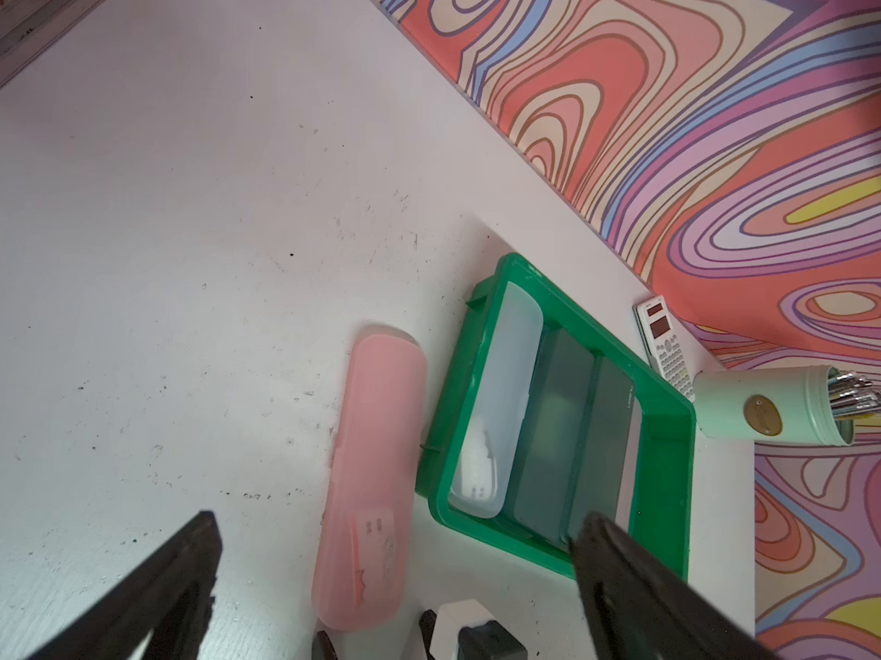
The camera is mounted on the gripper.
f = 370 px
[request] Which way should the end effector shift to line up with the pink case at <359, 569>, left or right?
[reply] My answer: left.
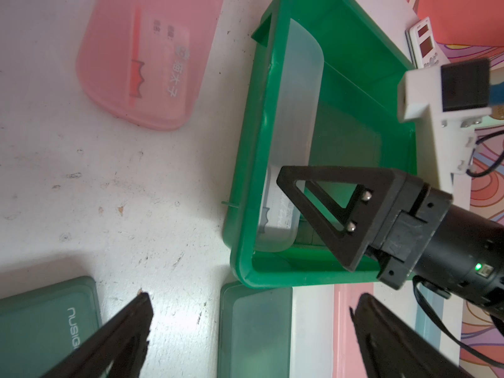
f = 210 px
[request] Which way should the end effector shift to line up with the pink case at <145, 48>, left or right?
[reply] My answer: left.
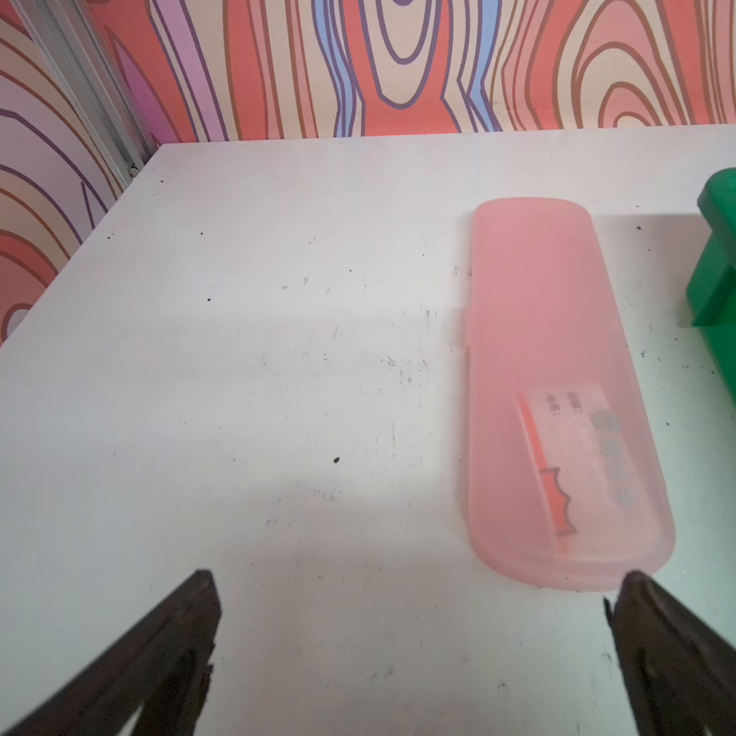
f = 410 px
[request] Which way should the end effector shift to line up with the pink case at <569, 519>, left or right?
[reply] My answer: right.
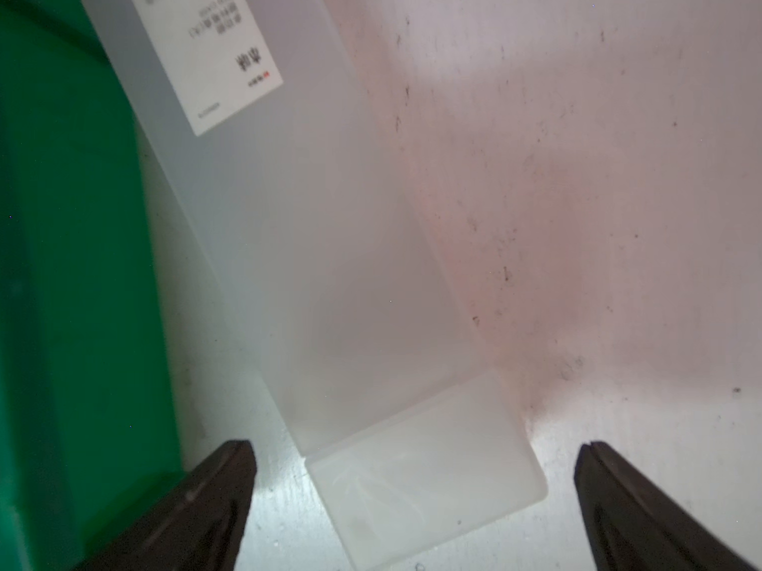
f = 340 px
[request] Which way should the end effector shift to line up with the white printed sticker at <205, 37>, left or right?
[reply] My answer: left.
